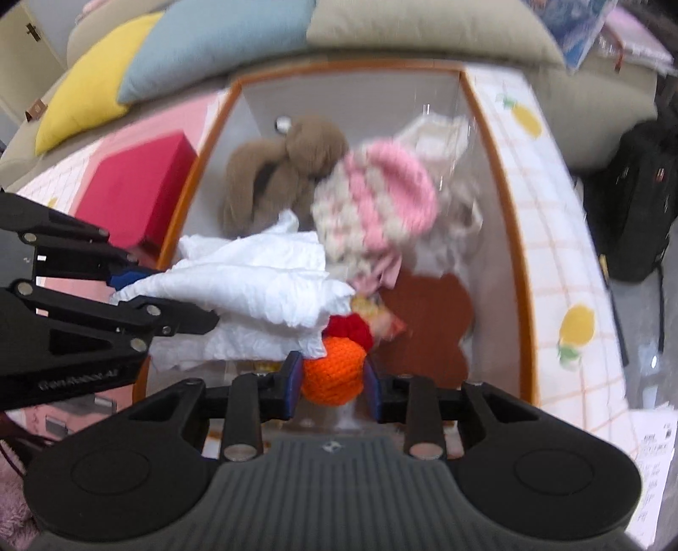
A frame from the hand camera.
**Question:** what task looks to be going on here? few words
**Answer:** sorting soft items in a bin

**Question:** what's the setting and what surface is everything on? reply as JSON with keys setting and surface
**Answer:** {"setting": "indoor room with a sofa", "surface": "table with a checked, fruit-print cloth"}

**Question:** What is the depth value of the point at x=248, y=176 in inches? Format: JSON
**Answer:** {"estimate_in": 8.0}

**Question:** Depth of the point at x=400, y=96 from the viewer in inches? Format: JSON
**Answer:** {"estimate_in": 10.0}

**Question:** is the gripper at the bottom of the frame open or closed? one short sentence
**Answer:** It's partly open, with a fingertip on either side of an orange knitted item.

